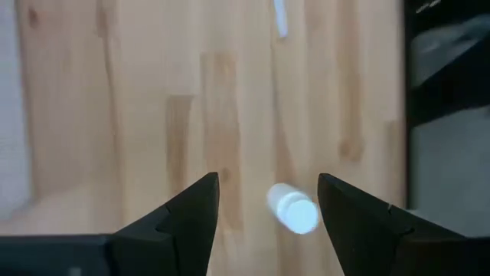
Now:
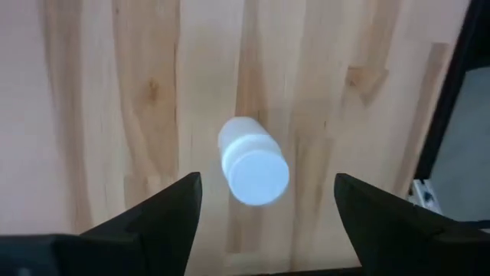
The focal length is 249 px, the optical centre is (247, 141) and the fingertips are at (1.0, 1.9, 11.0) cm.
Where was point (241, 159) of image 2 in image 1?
[290, 207]
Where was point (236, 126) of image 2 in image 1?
[279, 189]
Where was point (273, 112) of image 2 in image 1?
[300, 177]
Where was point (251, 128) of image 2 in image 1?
[290, 189]
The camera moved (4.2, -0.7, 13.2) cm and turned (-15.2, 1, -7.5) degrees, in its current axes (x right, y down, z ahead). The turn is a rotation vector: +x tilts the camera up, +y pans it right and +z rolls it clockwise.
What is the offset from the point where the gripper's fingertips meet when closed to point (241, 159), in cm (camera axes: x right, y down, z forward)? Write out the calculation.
Same point in image 1: (290, 207)
Lens distortion: small
Without the rotation = (290, 207) rotated by (15.2, -1, 7.5) degrees = (280, 144)
Disparity in x = 280 - 241 = 39 px
Pixels from centre = 280 - 247 = 33 px
Depth = (focal length * move right - pixels from centre * move ahead) / disparity = (249 * 4.2 - 33 * 13.2) / 39 = (1045.8 - 435.6) / 39 = 610.2 / 39 = 15.6 cm
Right of the camera = (x - centre x) * depth / focal length = (241 - 247) * 15.6 / 249 = -0.4 cm
Down from the camera = (y - centre y) * depth / focal length = (159 - 141) * 15.6 / 249 = 1.1 cm
From the fingertips = (right, down, depth) - fingertips = (-0.4, 1.1, 15.6) - (1.0, 1.9, 11.0) = (-1.4, -0.8, 4.6) cm
Is that point where the fingertips would close? no
